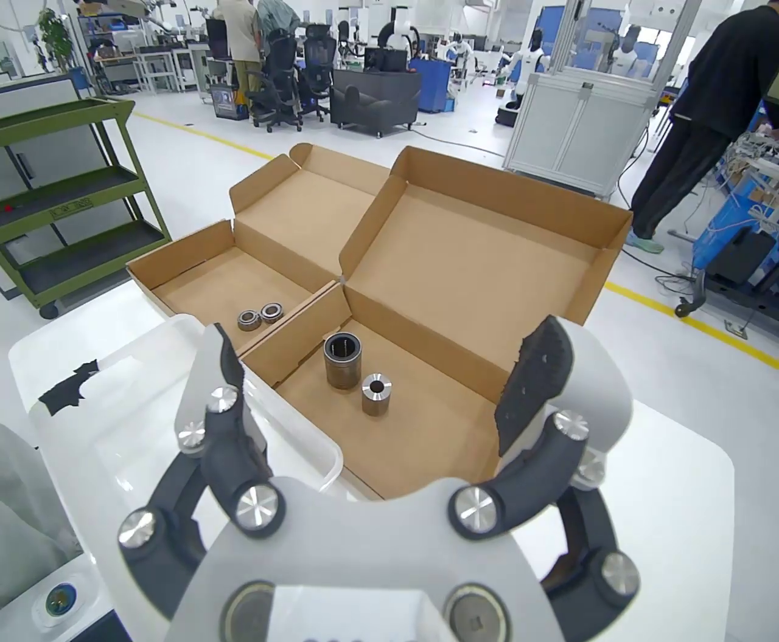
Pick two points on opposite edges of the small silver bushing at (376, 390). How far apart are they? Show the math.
True size ≈ 5.8 cm
Endpoints: (376, 373), (376, 416)
Size in the image = 416 − 373 = 43 px
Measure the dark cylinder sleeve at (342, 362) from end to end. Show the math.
True size ≈ 8.2 cm
Endpoints: (342, 332), (342, 390)
Size in the image = 390 − 332 = 58 px
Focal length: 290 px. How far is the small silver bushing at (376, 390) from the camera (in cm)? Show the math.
Distance = focal length × true size / size in the image = 290 × 5.8 / 43 = 39.1 cm
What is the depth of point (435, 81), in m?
3.756
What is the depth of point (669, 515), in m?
0.304
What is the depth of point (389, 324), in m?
0.455
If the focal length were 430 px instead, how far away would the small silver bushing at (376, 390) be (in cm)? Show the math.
Distance = focal length × true size / size in the image = 430 × 5.8 / 43 = 58.0 cm
